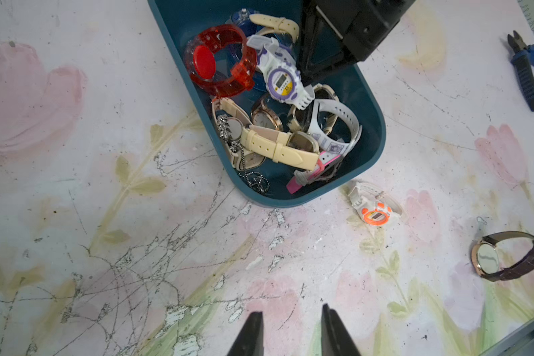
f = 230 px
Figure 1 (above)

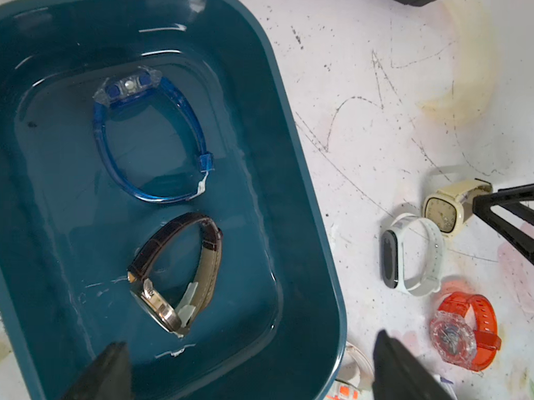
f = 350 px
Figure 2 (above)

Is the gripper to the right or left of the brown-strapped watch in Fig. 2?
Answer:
right
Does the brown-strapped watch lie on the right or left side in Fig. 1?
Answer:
right
